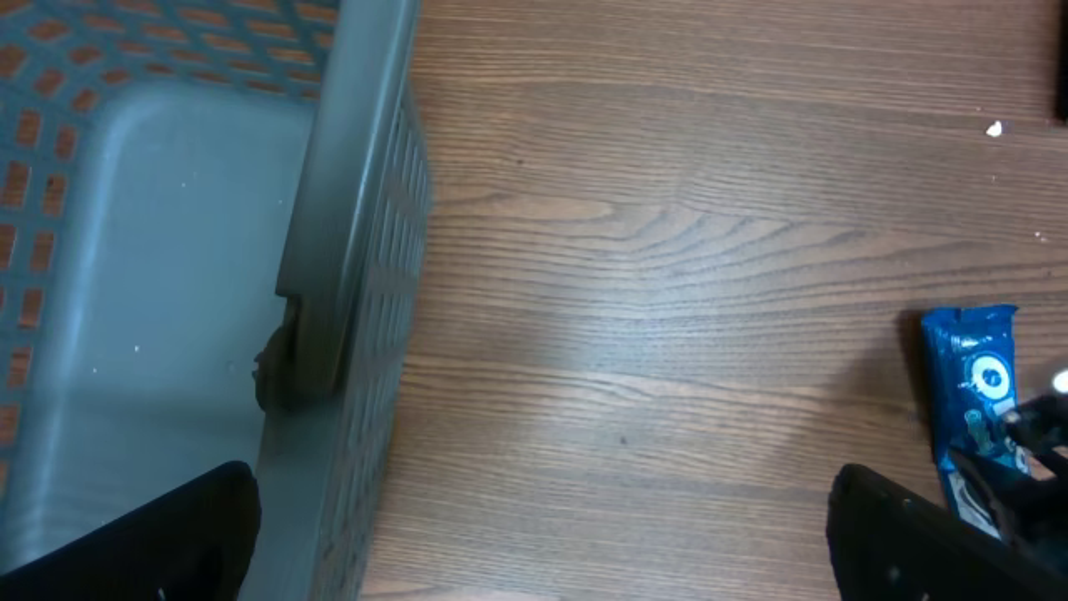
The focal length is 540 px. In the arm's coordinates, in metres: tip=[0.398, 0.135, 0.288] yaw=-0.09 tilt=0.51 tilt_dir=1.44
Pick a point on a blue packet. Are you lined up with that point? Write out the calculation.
Blue packet: pixel (970, 344)
Spot straight below the gripper: (527, 369)
Gap right in the picture ≈ 0.300 m
Gap up in the picture ≈ 0.020 m
Picture right, in the arm's axes = (cos(yaw), sin(yaw)) = (cos(-0.09), sin(-0.09)) = (0.996, -0.090)
Picture up, in the arm's axes = (-sin(yaw), cos(yaw)) = (0.090, 0.996)
Move = gap right * picture right + gap up * picture up = 0.300 * (0.996, -0.090) + 0.020 * (0.090, 0.996) = (0.301, -0.007) m
Target = tip + move = (0.398, 0.135) + (0.301, -0.007) = (0.699, 0.128) m
Distance to move = sqrt(0.301^2 + (-0.007)^2) = 0.301 m
Lined up (within 0.02 m)? 0.301 >= 0.02, so no
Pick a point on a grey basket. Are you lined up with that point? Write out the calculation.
Grey basket: pixel (217, 194)
Spot straight below the gripper: (527, 369)
Gap right in the picture ≈ -0.224 m
Gap up in the picture ≈ 0.123 m
Picture right, in the arm's axes = (cos(yaw), sin(yaw)) = (cos(-0.09), sin(-0.09)) = (0.996, -0.090)
Picture up, in the arm's axes = (-sin(yaw), cos(yaw)) = (0.090, 0.996)
Move = gap right * picture right + gap up * picture up = -0.224 * (0.996, -0.090) + 0.123 * (0.090, 0.996) = (-0.212, 0.143) m
Target = tip + move = (0.398, 0.135) + (-0.212, 0.143) = (0.186, 0.278) m
Distance to move = sqrt((-0.212)^2 + 0.143^2) = 0.256 m
Lined up (within 0.02 m)? 0.256 >= 0.02, so no
